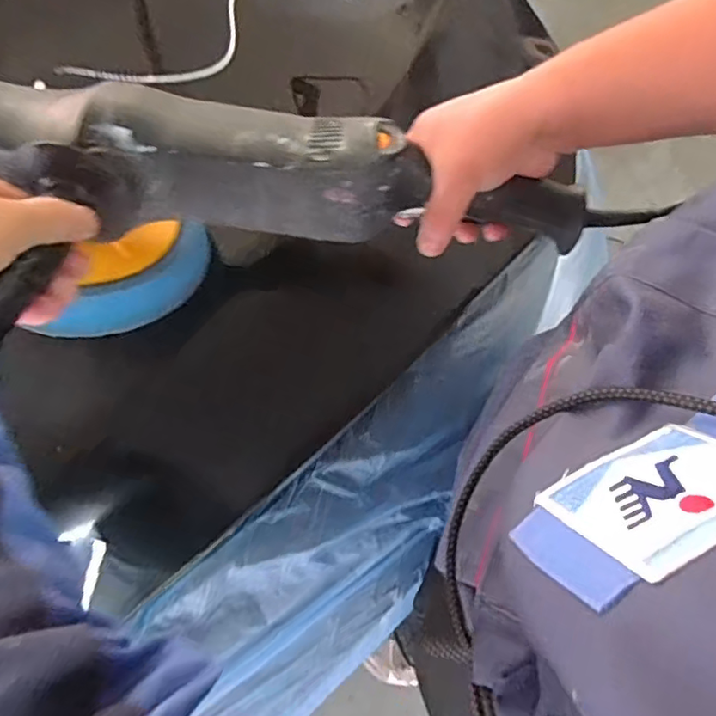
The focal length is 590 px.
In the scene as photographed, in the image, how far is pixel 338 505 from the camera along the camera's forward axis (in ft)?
1.685

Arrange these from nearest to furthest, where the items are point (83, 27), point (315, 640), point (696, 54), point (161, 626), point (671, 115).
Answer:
point (696, 54) → point (671, 115) → point (161, 626) → point (315, 640) → point (83, 27)

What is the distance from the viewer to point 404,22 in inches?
25.63

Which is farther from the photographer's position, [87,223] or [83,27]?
[83,27]

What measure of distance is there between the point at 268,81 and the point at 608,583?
73.3 centimetres

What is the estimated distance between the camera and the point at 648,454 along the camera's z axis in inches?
7.39

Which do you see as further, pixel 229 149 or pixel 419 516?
pixel 419 516

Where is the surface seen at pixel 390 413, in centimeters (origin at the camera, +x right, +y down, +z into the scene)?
(3.3, 4.8, 53.1)

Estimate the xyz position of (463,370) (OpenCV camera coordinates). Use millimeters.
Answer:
(107, 11, 570)

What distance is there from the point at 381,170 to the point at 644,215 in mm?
190

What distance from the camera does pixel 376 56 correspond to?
696mm

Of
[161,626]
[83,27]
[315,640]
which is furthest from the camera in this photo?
[83,27]

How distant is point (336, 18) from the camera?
0.661 metres

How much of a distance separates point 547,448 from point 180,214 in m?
0.289

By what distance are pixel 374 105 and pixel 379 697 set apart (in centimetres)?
108.2

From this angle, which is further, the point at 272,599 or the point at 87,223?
the point at 272,599

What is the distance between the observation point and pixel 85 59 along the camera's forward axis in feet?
3.817

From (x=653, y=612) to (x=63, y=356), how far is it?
1.508ft

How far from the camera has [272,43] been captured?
2.281ft

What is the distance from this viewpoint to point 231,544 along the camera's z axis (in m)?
0.481

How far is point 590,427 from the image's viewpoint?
0.747 ft

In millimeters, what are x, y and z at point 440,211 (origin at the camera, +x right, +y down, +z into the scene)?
(55, -95, 372)
